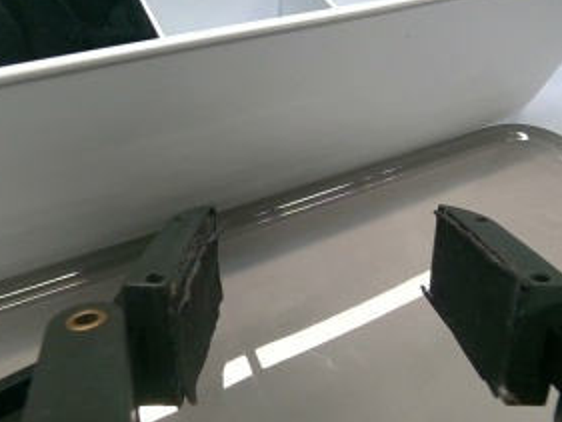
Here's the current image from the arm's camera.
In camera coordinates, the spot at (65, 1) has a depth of 12.9 cm.
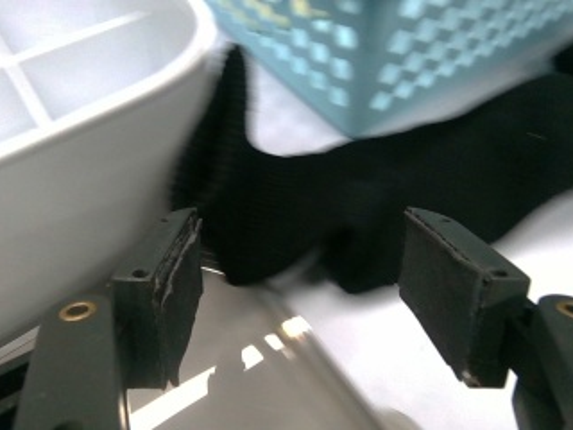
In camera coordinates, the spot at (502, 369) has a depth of 7.6 cm.
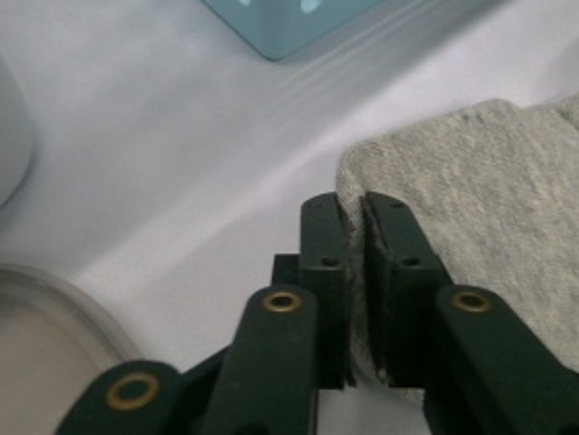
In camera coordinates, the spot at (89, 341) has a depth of 10.2 cm.
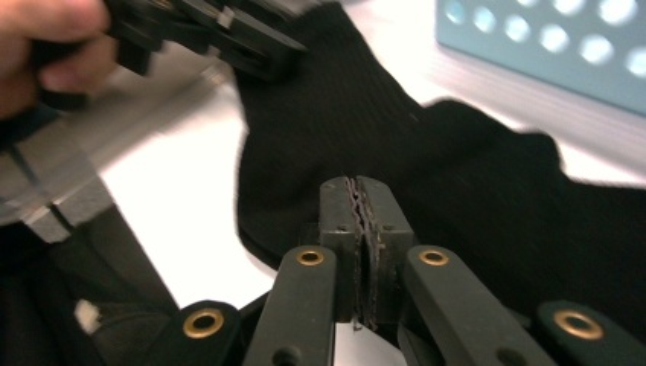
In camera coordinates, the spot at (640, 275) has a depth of 9.3 cm.
